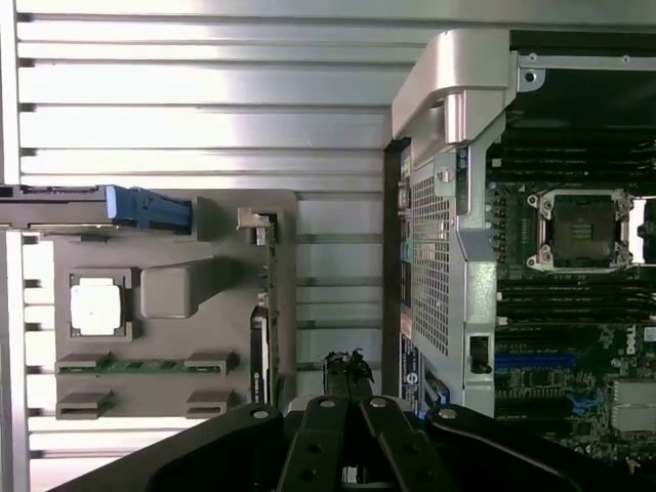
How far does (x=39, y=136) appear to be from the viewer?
0.364m

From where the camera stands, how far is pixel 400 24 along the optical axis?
367 millimetres

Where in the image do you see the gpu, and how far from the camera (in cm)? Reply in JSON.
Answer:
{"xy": [260, 347], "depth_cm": 29.3}

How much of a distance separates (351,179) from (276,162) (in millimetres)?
70

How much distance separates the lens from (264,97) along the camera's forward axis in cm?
36.6

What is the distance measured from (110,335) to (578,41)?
1.297ft

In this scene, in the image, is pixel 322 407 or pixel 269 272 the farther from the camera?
pixel 269 272

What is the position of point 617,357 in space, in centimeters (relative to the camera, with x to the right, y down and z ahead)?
(26.6, 9.8, 36.6)

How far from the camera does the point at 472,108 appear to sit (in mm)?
208

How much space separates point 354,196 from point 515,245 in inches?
5.92

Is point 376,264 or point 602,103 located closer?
point 602,103

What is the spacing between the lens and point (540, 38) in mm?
204

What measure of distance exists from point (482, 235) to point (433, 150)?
85 mm

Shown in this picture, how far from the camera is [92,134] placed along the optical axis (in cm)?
36.5

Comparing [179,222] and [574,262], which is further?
[574,262]

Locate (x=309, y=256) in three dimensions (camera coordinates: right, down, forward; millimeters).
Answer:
(-17, 6, 374)

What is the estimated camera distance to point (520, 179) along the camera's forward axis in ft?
1.170

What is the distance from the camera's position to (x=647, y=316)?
1.185 ft
